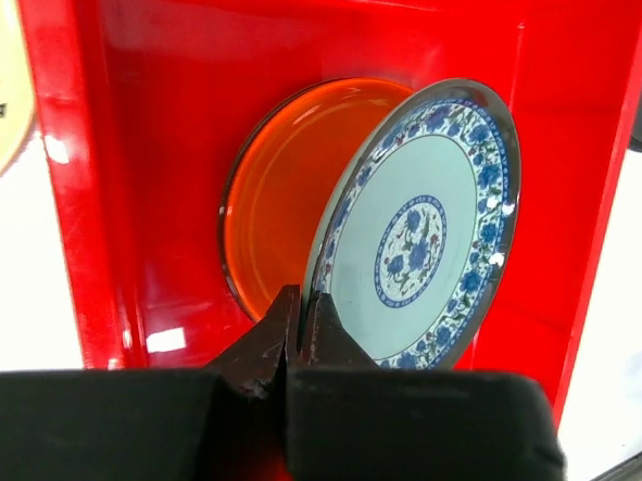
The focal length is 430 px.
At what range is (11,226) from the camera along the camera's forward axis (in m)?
0.19

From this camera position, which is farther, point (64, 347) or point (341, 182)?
point (64, 347)

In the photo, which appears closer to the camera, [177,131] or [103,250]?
[103,250]

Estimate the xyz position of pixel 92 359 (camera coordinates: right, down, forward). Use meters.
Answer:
(-0.082, 0.043, 0.151)

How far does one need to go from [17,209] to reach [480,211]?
0.729ft

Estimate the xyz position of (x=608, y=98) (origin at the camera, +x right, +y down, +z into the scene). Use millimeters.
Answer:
(166, -82, 243)

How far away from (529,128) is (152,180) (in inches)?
9.43

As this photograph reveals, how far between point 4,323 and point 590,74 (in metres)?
0.34

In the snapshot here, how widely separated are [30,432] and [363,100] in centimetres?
22.0

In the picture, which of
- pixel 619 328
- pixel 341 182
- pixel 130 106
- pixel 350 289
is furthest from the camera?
pixel 619 328

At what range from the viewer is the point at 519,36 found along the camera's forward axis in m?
0.28

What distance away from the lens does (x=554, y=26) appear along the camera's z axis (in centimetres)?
25.9

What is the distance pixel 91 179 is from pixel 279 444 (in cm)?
10.3

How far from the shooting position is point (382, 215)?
176 mm

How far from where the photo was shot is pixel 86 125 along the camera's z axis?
5.17 inches

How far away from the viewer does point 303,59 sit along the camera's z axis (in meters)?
0.23

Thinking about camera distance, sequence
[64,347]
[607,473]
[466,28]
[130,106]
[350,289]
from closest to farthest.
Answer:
[350,289] < [130,106] < [64,347] < [466,28] < [607,473]

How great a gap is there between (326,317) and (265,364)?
32mm

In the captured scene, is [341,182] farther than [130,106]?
No

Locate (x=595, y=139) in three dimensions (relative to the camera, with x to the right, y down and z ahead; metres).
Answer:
(0.164, -0.060, 0.252)

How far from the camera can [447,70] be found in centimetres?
26.8

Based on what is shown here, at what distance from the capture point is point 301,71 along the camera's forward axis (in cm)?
22.8

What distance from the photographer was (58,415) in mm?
31
